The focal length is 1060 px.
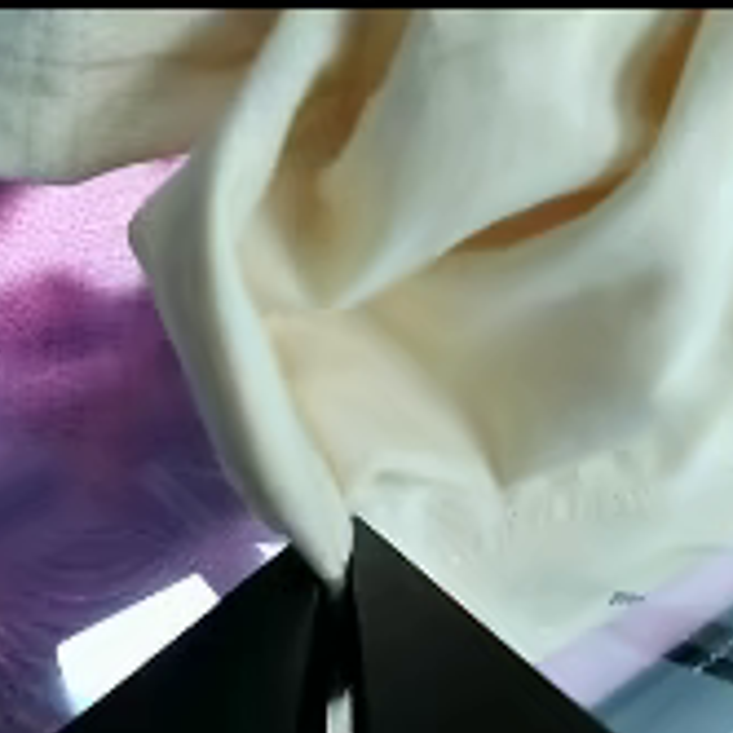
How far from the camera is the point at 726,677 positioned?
0.402 meters

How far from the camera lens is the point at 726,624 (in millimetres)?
388

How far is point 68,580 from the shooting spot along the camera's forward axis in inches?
8.26

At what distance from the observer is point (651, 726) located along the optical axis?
0.385 metres

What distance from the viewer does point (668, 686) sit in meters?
0.381

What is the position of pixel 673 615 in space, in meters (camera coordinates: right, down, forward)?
(0.105, 0.086, 0.365)

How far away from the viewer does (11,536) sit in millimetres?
200

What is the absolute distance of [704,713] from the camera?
402mm

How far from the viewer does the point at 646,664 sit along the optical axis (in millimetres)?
368

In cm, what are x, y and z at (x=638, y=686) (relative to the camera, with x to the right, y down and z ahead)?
(9.5, 11.2, 37.0)

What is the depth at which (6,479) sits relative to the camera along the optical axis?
0.640 feet
